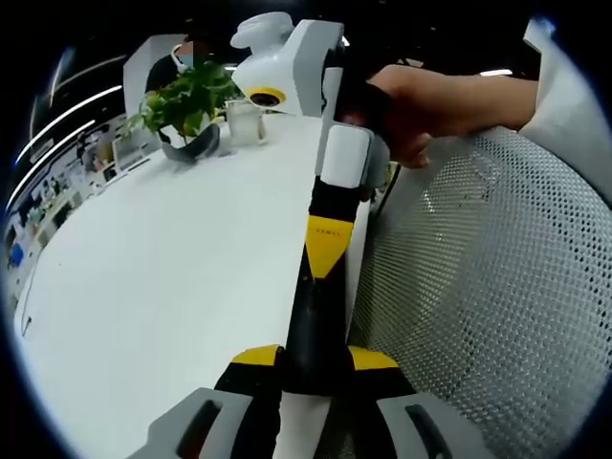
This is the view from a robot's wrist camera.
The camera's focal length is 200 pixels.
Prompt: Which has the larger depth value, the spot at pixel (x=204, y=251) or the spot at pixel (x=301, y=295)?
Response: spot at pixel (x=204, y=251)

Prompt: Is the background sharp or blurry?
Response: Rather blurry

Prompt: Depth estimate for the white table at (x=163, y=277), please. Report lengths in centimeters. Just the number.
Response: 17.0

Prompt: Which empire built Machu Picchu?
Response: Machu Picchu was built by the Inca Empire.

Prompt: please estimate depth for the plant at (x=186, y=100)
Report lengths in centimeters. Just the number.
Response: 35.5

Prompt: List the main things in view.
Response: Gripper, hand, white table, potted plant, jar, mesh surface

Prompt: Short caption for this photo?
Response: Fisheye view over a white desk

